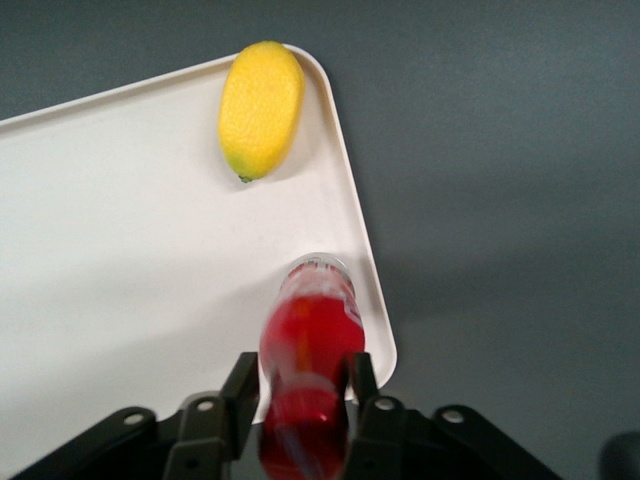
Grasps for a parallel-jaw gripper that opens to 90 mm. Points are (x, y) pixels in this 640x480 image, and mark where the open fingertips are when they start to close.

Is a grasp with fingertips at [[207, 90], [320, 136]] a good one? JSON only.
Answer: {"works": true}

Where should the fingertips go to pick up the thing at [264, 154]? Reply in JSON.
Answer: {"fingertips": [[210, 102], [316, 130]]}

